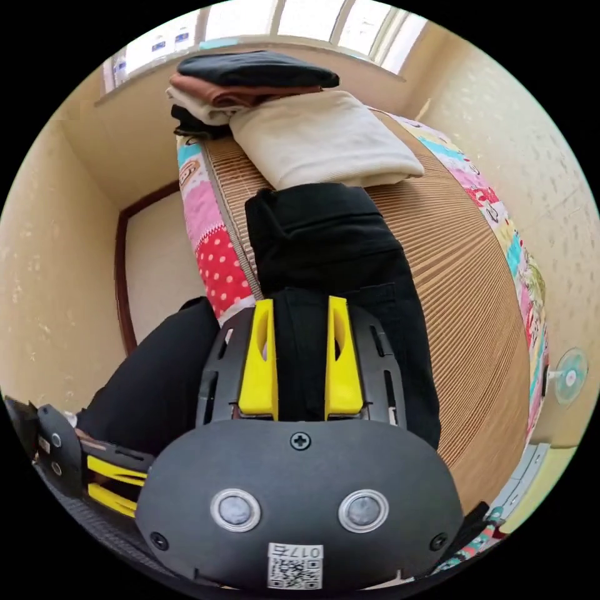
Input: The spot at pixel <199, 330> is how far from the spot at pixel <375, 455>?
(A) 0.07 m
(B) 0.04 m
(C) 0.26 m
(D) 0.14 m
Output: (C) 0.26 m
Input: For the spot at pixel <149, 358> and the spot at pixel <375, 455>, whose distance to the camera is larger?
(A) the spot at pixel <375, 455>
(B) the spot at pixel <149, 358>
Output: (B) the spot at pixel <149, 358>
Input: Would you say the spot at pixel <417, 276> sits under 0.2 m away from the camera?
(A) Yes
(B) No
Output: (B) No
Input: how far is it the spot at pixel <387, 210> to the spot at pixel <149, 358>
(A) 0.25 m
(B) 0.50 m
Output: (B) 0.50 m
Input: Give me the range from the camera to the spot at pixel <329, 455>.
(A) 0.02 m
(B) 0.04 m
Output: (B) 0.04 m
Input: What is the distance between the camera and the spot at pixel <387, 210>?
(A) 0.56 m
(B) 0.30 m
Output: (B) 0.30 m
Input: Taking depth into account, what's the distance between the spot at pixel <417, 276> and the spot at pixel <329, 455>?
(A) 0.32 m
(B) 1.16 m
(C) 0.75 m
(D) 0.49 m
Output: (A) 0.32 m
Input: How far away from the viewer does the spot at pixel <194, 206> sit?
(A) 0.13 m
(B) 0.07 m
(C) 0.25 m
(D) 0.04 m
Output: (C) 0.25 m
